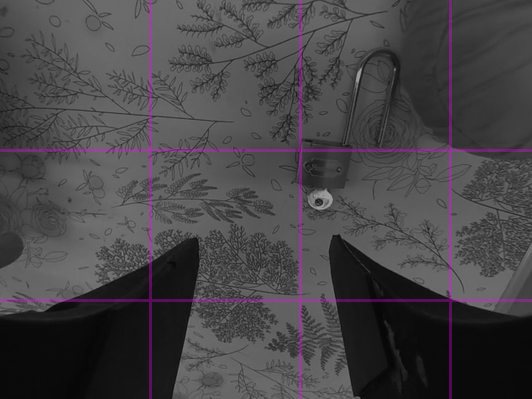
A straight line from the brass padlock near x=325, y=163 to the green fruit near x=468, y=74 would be 0.086 meters long.
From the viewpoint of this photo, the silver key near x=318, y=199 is 0.209 meters away.
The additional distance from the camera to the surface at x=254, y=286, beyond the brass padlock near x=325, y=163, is 0.052 meters.
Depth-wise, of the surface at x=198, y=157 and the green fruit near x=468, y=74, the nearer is the green fruit near x=468, y=74.
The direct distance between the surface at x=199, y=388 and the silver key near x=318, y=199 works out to 0.208 meters.
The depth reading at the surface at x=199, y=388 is 0.290 meters.
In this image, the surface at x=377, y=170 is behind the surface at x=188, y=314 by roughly 0.069 meters.
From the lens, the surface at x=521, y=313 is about 0.231 meters away.
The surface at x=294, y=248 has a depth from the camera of 0.228 meters.
